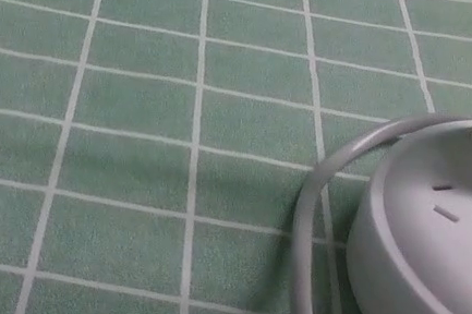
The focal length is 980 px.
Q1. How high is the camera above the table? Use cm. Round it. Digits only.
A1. 22

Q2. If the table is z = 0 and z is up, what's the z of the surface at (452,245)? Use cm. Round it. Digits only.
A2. 3

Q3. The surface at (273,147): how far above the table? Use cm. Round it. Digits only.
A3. 0

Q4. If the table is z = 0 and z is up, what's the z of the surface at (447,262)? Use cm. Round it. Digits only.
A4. 3

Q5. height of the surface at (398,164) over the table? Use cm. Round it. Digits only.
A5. 3

